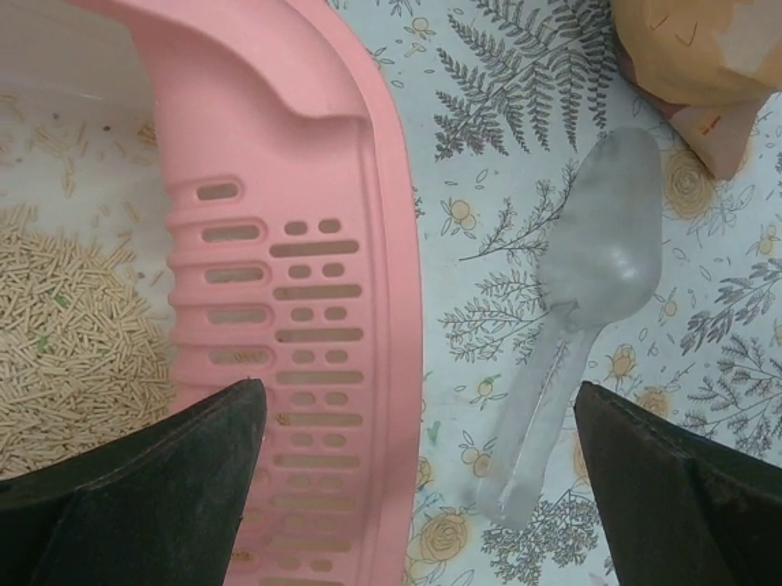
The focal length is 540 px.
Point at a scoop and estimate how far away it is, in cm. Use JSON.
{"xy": [598, 271], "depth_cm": 30.3}
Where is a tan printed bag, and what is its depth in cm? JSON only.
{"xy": [707, 60], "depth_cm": 24.7}
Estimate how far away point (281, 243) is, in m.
0.15
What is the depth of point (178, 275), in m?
0.16
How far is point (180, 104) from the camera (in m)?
0.14
